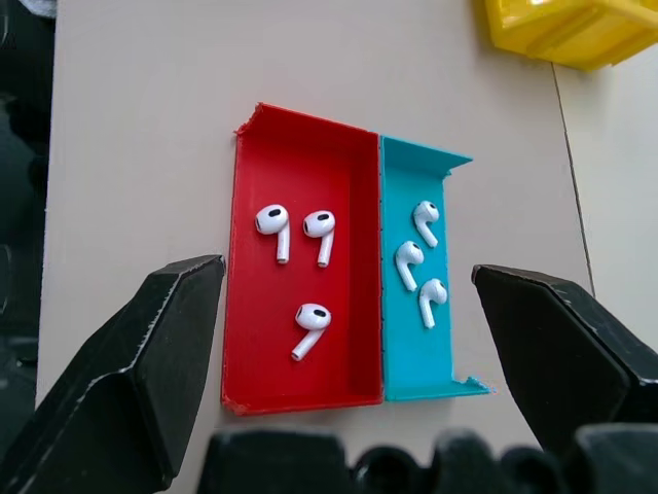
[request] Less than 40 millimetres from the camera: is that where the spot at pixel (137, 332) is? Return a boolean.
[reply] false
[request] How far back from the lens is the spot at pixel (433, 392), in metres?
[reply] 0.23 metres
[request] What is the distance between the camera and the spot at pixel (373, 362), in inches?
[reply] 8 inches
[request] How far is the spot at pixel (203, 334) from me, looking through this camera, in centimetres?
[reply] 9 centimetres
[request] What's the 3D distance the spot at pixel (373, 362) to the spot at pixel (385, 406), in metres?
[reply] 0.04 metres
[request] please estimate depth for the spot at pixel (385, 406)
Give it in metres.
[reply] 0.24 metres
